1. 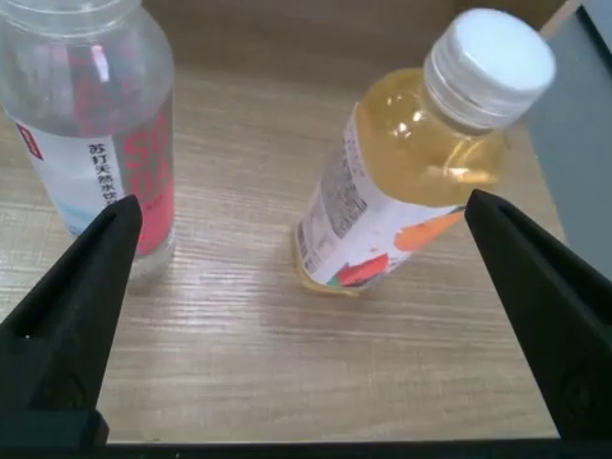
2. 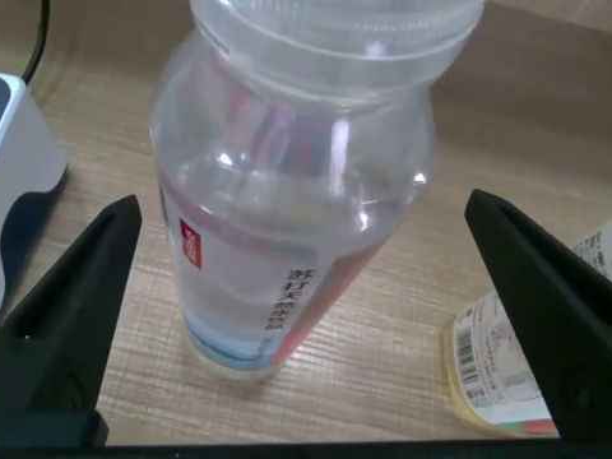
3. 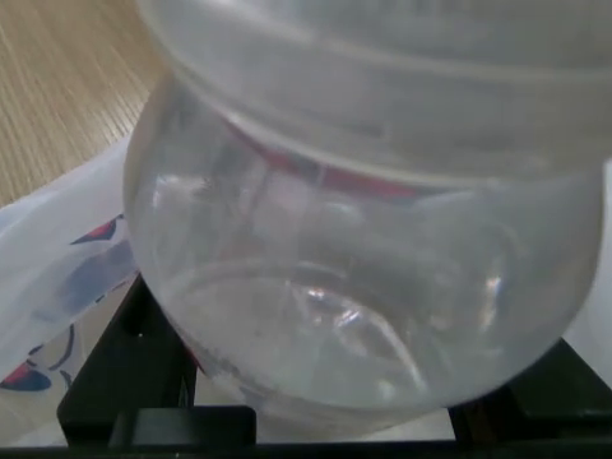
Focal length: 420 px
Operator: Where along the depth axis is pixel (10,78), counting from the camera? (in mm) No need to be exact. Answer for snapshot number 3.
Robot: 267 millimeters
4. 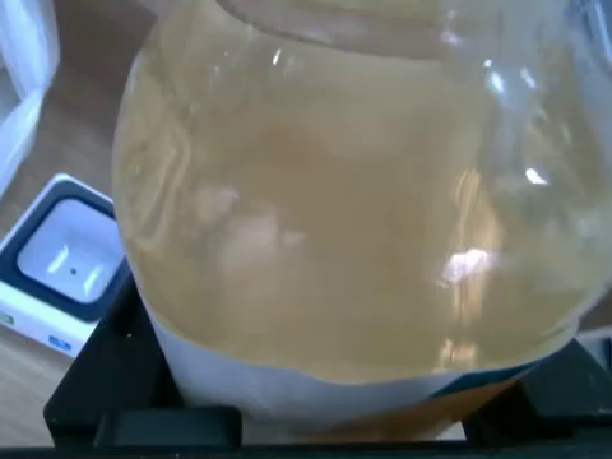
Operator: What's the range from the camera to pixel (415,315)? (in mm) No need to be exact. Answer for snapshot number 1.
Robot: 283 millimeters
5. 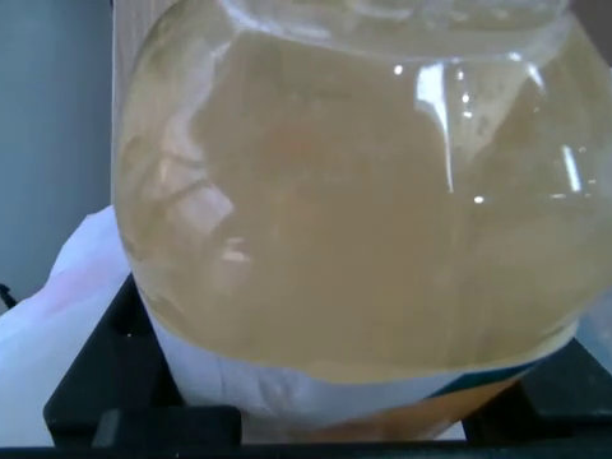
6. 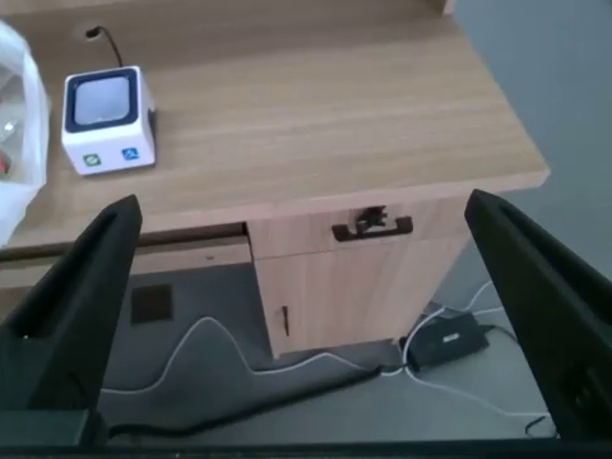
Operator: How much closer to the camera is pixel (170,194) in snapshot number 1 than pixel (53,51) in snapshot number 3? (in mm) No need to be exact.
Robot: 100 millimeters
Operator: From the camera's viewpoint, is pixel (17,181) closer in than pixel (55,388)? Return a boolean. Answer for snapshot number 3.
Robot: false
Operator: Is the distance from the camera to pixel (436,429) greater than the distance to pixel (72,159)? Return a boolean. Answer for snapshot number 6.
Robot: true
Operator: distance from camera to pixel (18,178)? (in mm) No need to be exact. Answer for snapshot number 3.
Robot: 222 millimeters
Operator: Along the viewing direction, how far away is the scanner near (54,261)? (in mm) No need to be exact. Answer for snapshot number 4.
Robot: 274 millimeters
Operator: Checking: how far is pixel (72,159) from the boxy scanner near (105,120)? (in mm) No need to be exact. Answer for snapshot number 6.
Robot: 62 millimeters
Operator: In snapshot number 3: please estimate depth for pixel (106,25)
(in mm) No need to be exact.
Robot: 307 millimeters
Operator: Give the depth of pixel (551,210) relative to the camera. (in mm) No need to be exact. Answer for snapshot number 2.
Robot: 284 millimeters
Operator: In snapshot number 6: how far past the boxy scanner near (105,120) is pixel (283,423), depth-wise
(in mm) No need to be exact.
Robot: 607 millimeters
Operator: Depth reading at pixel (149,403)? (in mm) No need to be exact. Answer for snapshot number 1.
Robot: 214 millimeters
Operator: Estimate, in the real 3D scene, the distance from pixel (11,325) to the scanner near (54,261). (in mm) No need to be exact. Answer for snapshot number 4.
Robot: 67 millimeters
